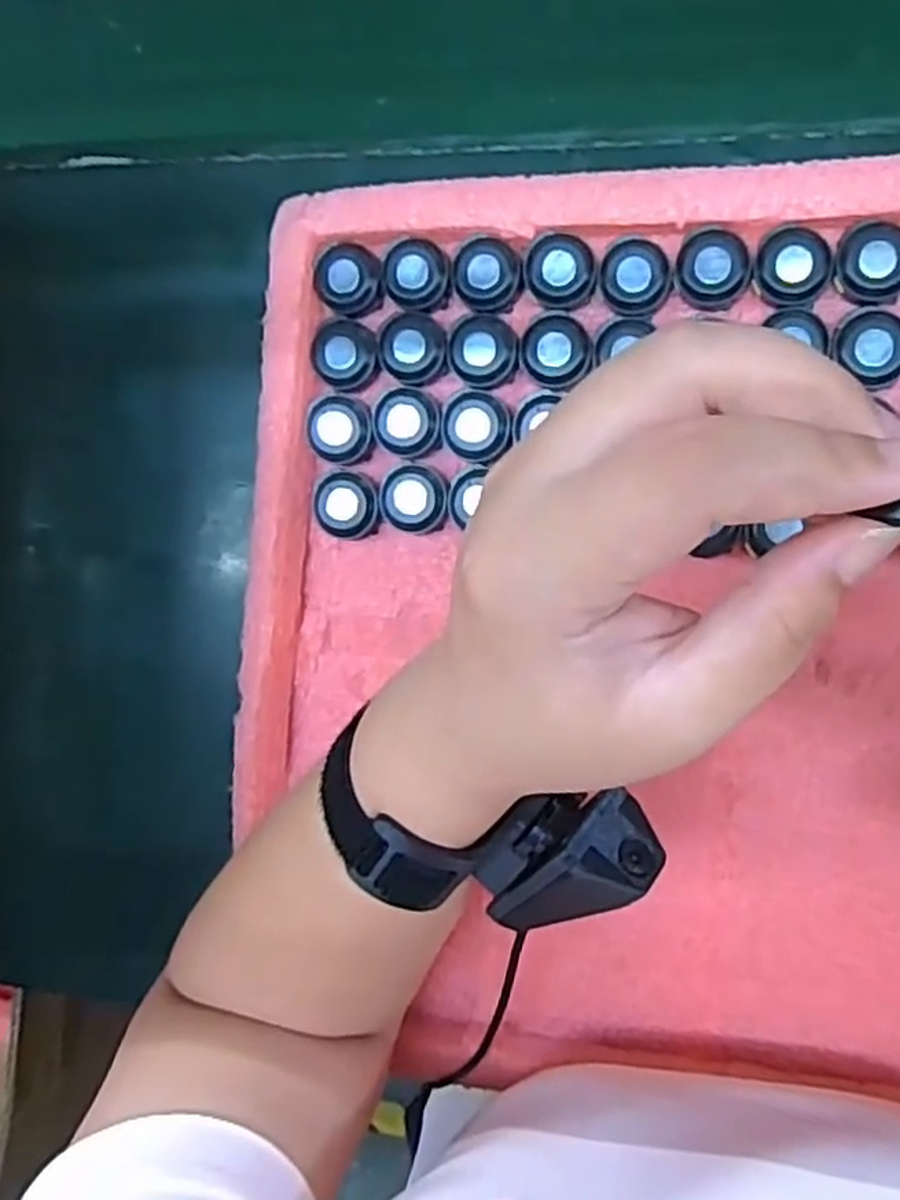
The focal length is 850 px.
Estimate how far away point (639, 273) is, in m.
0.33
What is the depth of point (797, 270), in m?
0.33
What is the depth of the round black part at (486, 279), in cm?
34.8
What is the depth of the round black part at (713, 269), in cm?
33.3
